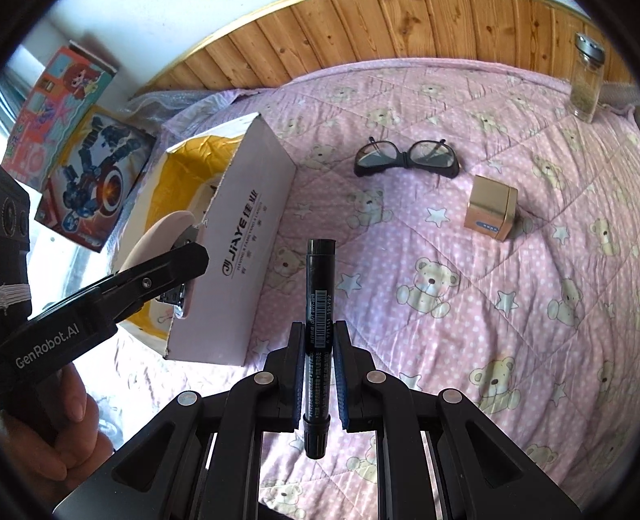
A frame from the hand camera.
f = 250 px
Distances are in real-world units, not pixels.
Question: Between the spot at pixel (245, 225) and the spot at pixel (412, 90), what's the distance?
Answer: 392 millimetres

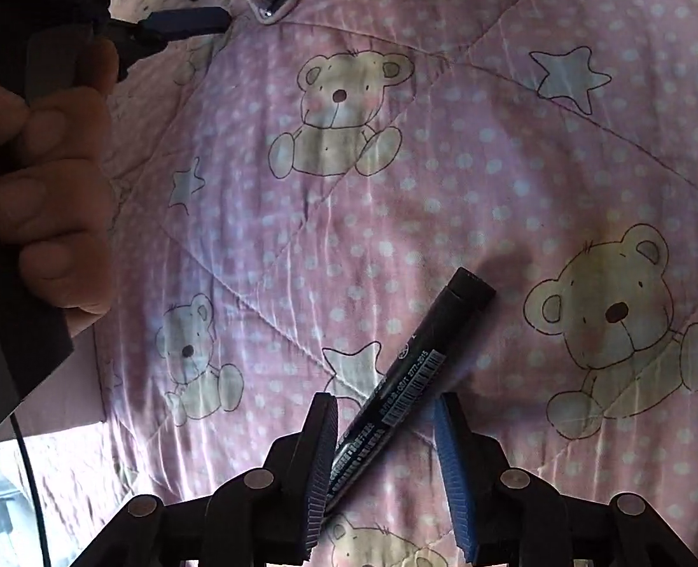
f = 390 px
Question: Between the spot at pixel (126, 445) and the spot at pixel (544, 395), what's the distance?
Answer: 238 millimetres

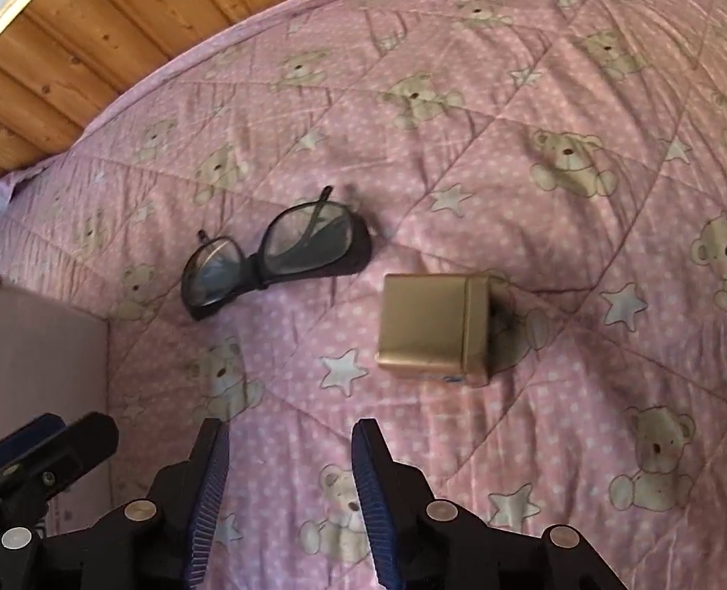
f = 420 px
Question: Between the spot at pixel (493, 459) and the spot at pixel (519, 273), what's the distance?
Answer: 102 millimetres

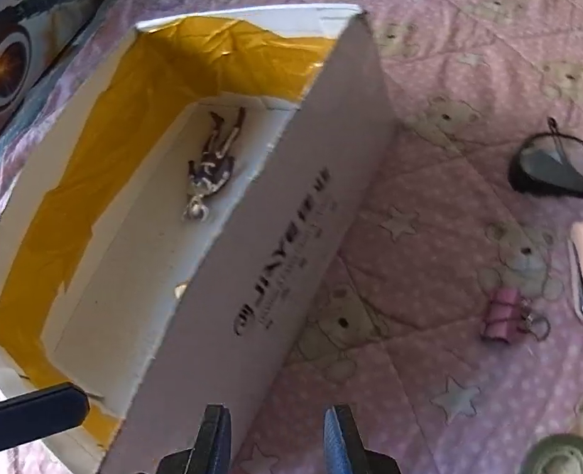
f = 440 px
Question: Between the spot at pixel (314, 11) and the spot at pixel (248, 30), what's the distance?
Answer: 67 millimetres

